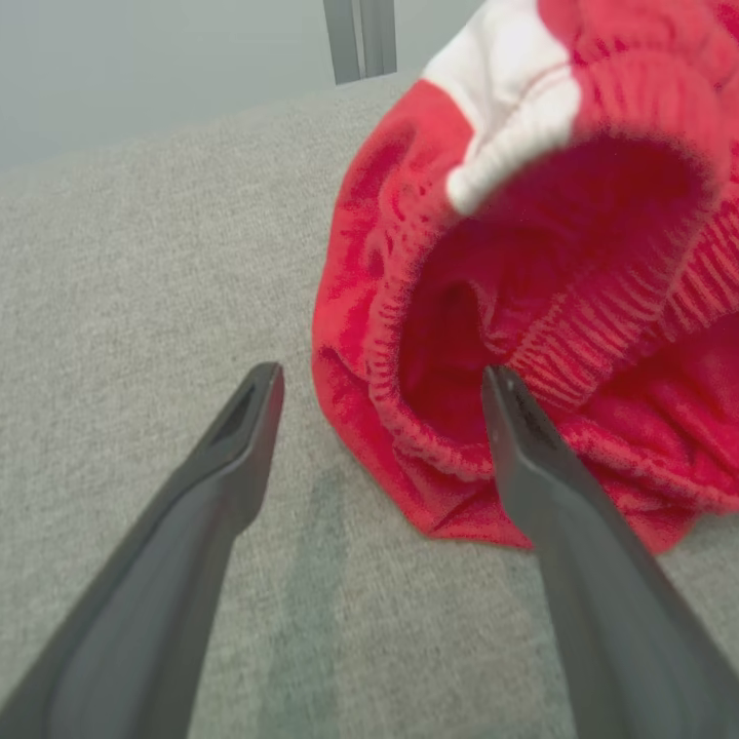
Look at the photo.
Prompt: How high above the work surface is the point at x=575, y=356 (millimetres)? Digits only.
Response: 44

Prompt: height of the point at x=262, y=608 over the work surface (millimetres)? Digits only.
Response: 0

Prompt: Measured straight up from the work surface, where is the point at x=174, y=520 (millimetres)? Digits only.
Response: 59

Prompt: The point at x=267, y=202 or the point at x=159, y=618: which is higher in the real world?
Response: point at x=159, y=618

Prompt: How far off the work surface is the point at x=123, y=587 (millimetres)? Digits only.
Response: 63

